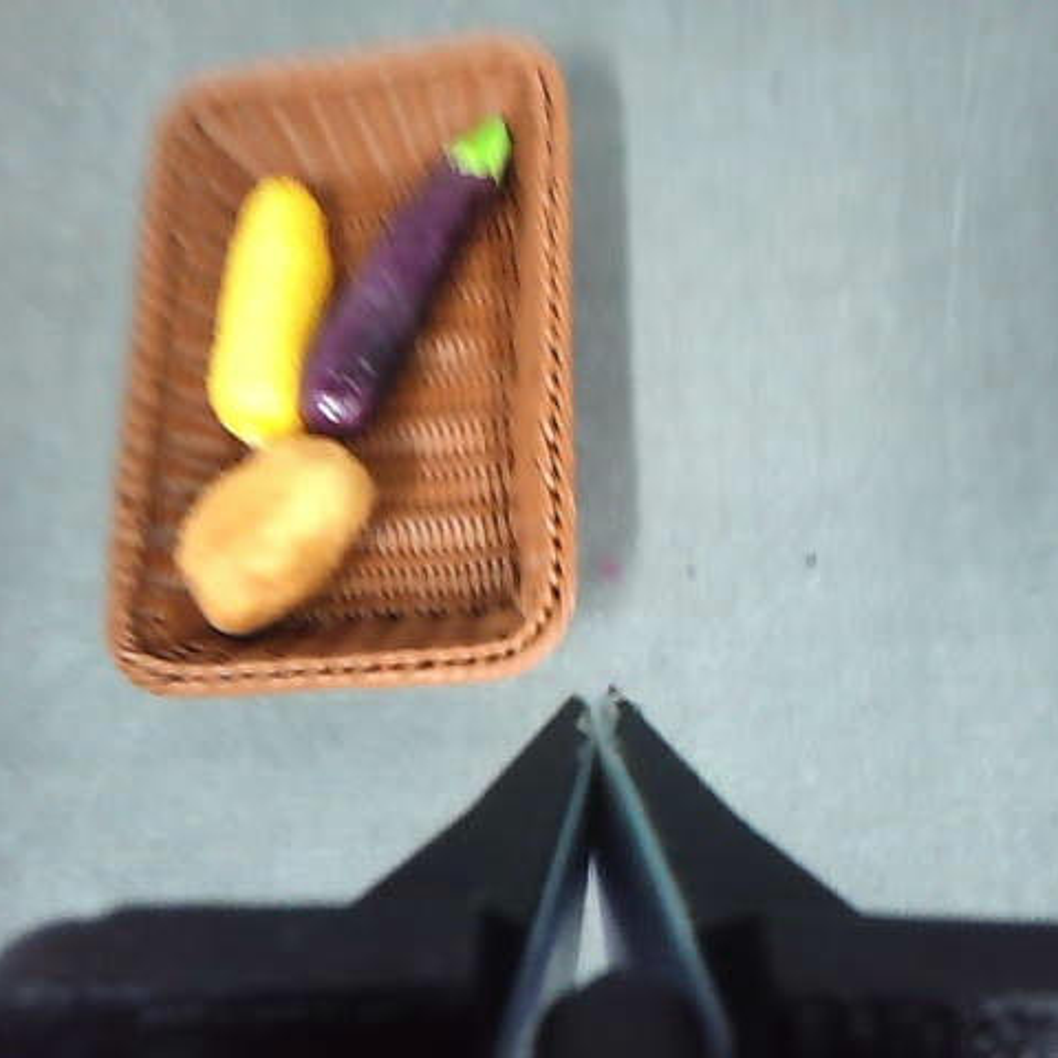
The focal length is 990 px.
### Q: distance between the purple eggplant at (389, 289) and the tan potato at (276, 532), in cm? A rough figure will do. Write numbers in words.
twelve centimetres

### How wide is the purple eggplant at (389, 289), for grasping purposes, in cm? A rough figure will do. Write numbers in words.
three centimetres

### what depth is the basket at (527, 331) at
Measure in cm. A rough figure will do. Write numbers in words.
forty-three centimetres

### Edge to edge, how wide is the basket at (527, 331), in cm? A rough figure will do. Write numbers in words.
nineteen centimetres

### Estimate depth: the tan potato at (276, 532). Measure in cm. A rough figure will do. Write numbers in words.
forty centimetres

